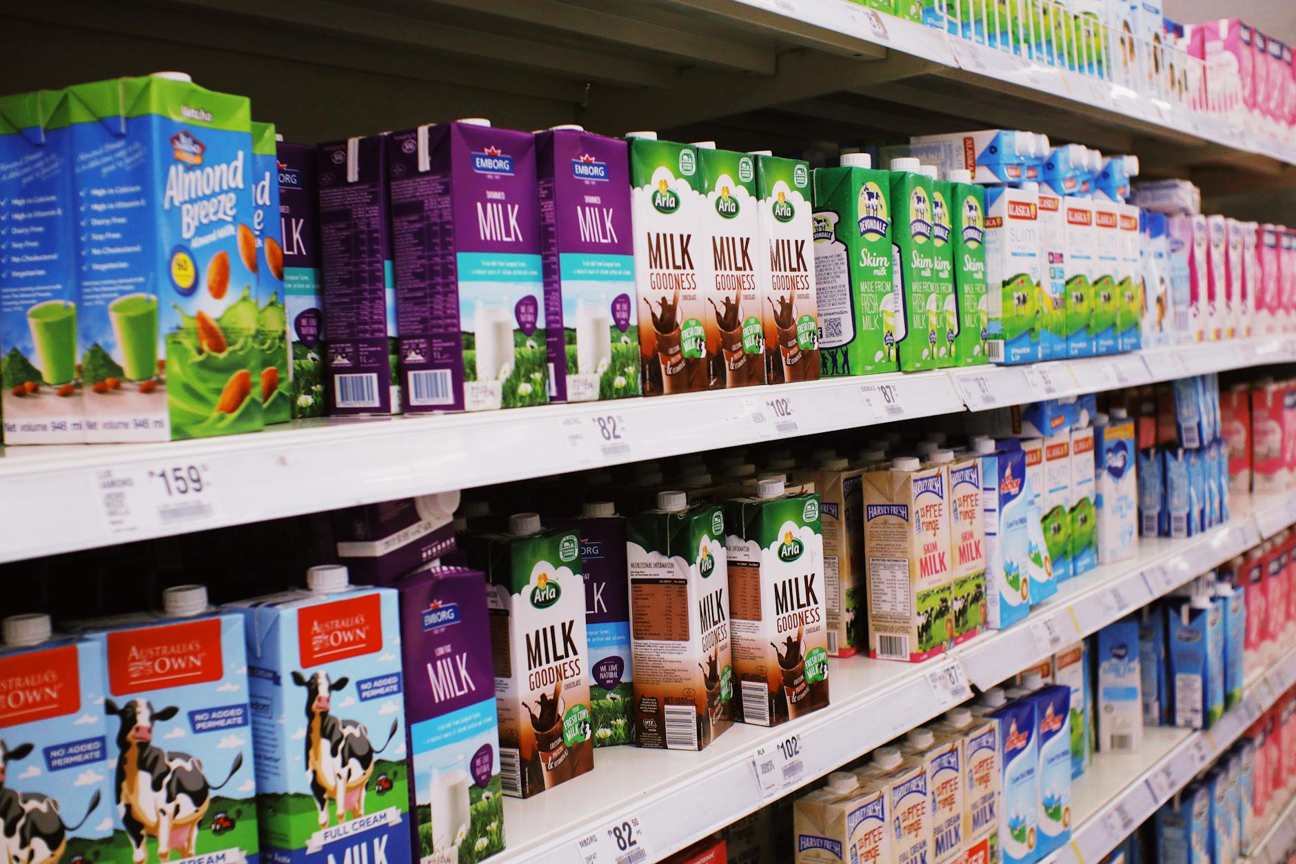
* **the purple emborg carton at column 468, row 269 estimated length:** 200 millimeters.
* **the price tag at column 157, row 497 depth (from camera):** 997 millimeters.
